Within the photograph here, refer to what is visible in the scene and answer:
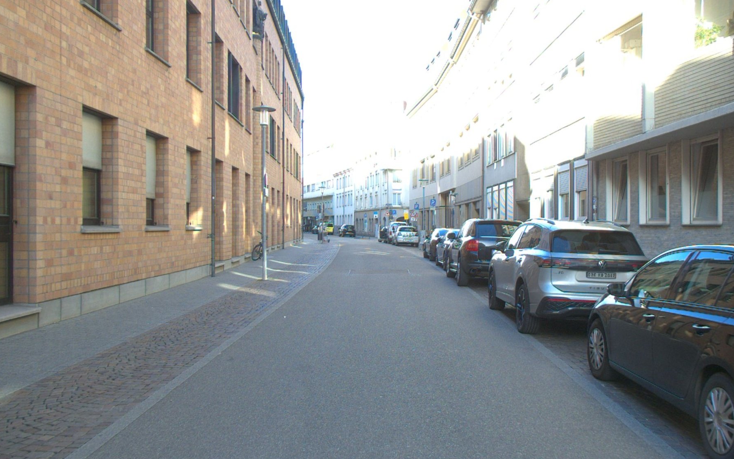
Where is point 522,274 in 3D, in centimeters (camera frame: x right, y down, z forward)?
(236, 65, 1003)

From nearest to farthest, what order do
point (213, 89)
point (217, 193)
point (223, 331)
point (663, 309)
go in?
point (663, 309)
point (223, 331)
point (213, 89)
point (217, 193)

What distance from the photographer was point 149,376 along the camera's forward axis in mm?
6978

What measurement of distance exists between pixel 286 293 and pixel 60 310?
5248 millimetres

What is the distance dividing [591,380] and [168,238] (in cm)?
1174

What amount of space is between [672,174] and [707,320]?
28.9 feet

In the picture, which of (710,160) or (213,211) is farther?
(213,211)

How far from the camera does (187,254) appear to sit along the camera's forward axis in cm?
1740

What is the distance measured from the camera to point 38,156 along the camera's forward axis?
1006cm

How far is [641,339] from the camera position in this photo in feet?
19.2

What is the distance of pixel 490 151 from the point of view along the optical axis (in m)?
32.3

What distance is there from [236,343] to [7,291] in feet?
13.1

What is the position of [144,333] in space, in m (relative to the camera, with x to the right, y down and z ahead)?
(-3.33, 1.48, 9.94)

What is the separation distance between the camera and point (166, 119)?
1576 cm

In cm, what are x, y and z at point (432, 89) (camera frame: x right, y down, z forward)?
(542, -1103, 5476)

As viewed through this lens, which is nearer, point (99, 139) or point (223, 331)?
point (223, 331)

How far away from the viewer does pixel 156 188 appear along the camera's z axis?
15.9 m

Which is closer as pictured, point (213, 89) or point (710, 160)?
point (710, 160)

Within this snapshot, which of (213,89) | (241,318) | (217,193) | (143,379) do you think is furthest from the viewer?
(217,193)

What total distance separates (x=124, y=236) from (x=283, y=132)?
2993cm

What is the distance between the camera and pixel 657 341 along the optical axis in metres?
5.56

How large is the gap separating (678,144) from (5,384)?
38.1ft

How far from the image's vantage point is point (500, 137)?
95.9 feet
